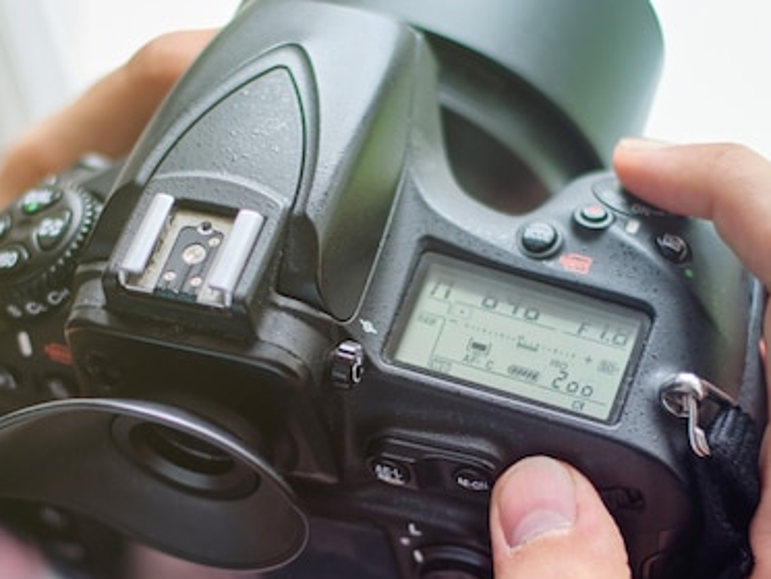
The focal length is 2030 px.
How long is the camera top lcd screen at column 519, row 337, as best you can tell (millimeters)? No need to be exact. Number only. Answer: 41
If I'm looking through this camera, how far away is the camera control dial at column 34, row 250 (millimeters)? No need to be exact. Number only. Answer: 376
